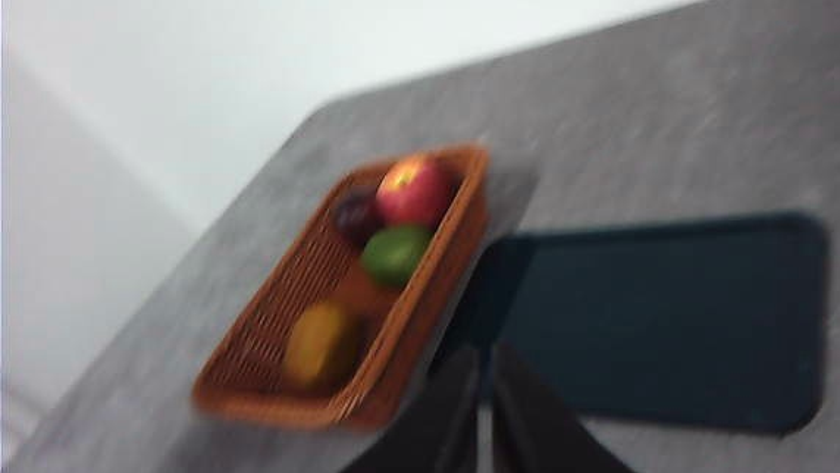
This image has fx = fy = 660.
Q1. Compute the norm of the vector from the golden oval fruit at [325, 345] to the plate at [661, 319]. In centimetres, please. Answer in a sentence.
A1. The real-world distance between the golden oval fruit at [325, 345] and the plate at [661, 319] is approximately 25 cm.

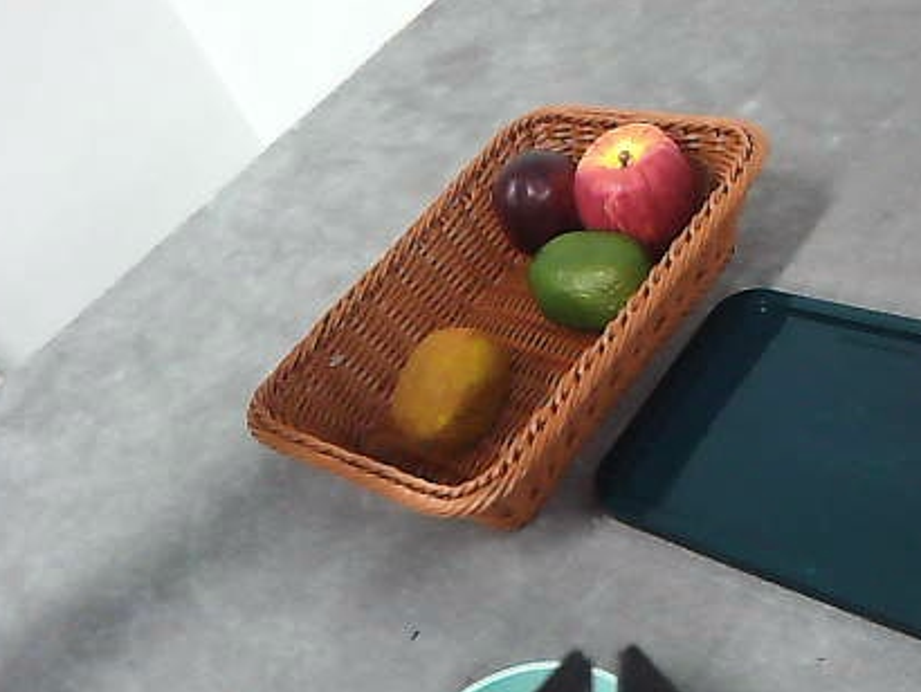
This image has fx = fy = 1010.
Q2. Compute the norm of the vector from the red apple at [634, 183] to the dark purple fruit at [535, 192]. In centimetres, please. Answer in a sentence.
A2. The real-world distance between the red apple at [634, 183] and the dark purple fruit at [535, 192] is approximately 7 cm.

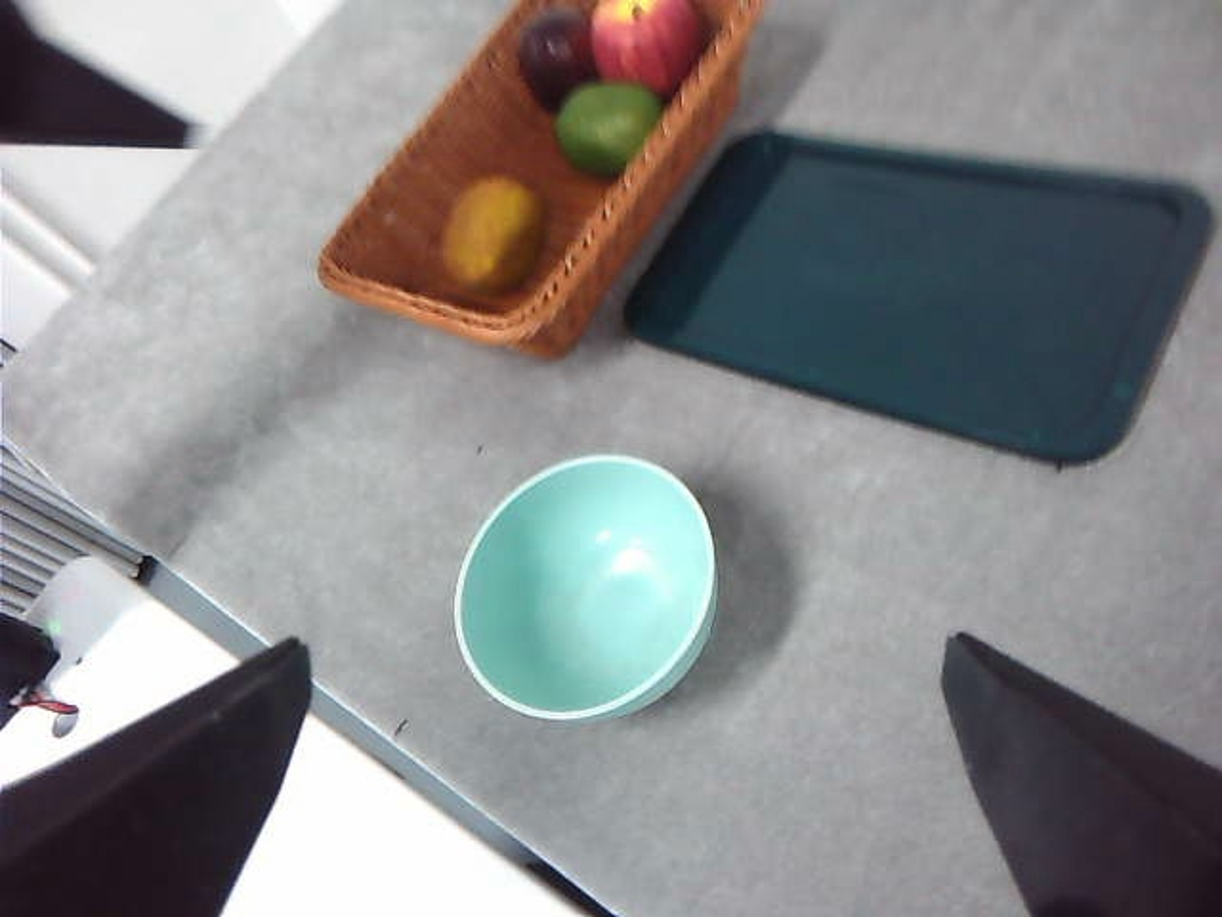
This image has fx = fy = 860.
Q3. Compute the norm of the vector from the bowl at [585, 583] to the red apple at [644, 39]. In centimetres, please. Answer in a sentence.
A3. The real-world distance between the bowl at [585, 583] and the red apple at [644, 39] is approximately 33 cm.

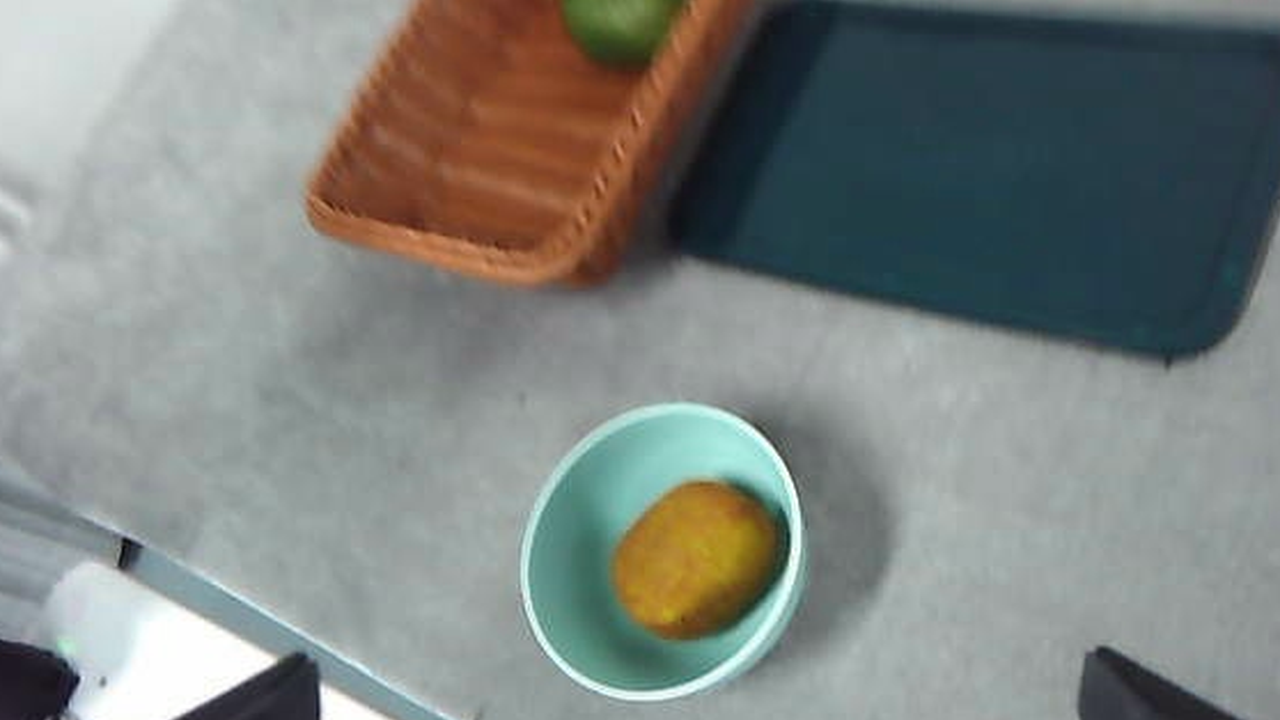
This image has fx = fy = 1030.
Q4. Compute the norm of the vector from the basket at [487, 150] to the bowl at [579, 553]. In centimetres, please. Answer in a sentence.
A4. The real-world distance between the basket at [487, 150] and the bowl at [579, 553] is approximately 27 cm.

